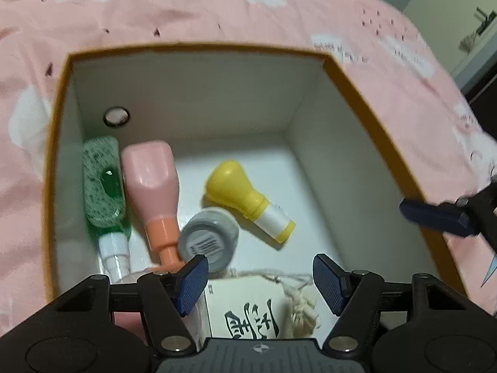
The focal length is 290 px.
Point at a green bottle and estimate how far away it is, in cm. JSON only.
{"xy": [105, 186], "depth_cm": 18.6}
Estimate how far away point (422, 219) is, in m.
0.16
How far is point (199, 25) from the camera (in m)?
0.36
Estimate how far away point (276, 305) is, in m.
0.20
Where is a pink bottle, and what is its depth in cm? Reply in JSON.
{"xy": [150, 186], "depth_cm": 20.0}
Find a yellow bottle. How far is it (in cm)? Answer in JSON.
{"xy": [244, 197], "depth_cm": 23.0}
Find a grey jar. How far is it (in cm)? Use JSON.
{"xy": [208, 239], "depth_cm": 19.9}
